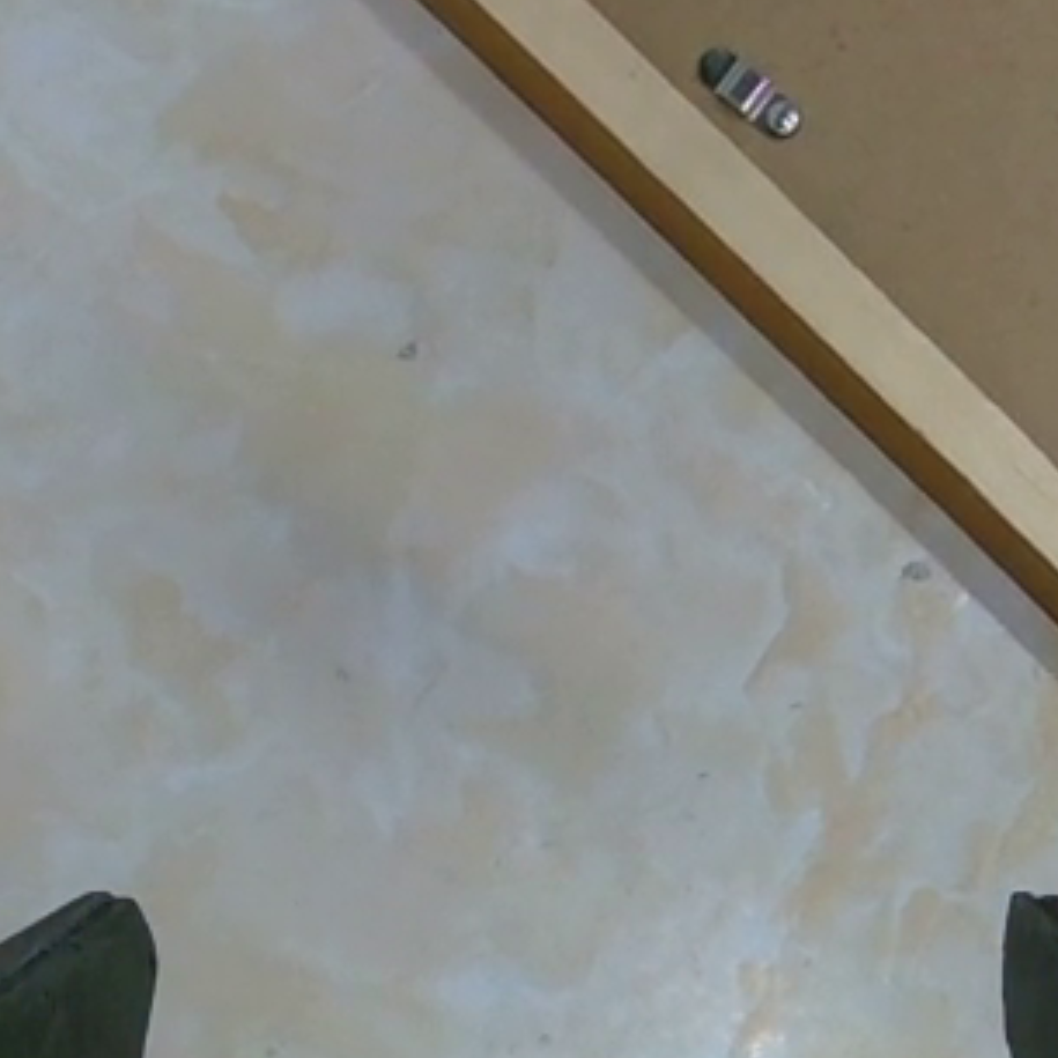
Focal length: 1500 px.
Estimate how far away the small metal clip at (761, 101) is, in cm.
29.5
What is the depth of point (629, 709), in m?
0.29
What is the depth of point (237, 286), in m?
0.29
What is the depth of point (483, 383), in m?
0.29
